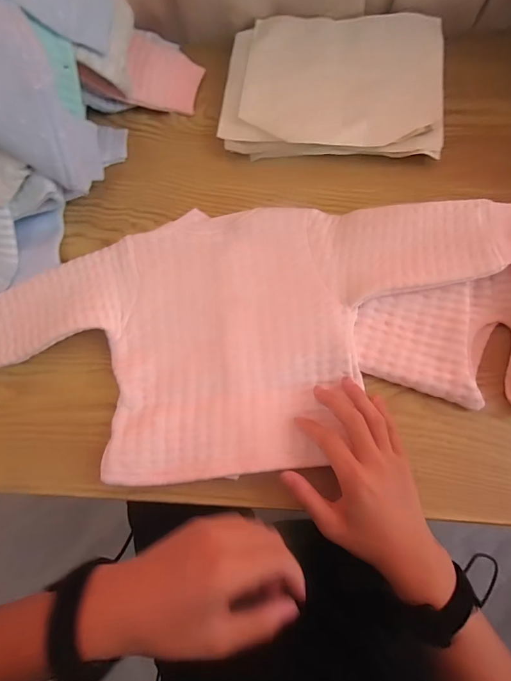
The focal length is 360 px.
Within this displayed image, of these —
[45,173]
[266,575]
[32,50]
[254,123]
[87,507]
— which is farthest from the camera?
[87,507]

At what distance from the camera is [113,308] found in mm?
402

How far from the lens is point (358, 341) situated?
1.216 feet

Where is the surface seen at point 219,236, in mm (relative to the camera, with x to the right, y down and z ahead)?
(-40, -119, 427)

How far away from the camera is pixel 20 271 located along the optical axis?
441 millimetres

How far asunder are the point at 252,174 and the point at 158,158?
0.125 m

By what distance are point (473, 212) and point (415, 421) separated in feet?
0.743

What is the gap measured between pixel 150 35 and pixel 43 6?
7.36 inches

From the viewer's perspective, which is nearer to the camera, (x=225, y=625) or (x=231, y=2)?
(x=225, y=625)

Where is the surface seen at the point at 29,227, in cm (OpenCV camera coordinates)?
(-26.4, -13.1, 44.1)

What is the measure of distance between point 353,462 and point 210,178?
37.8cm

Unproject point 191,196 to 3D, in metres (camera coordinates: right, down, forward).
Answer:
(-0.079, -0.179, 0.468)

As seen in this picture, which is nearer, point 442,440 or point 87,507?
point 442,440

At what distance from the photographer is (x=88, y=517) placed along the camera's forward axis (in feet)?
4.025

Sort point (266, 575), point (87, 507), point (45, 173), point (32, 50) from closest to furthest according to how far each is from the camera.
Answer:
point (266, 575) → point (32, 50) → point (45, 173) → point (87, 507)

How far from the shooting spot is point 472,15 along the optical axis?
47.3cm

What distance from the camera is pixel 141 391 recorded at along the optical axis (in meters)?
0.381

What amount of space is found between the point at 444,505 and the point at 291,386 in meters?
0.186

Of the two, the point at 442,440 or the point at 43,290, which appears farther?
the point at 43,290

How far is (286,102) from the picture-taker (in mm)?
451

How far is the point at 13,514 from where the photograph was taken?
43.24 inches

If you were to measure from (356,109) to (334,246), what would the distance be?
179 millimetres

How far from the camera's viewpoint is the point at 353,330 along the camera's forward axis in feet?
1.234
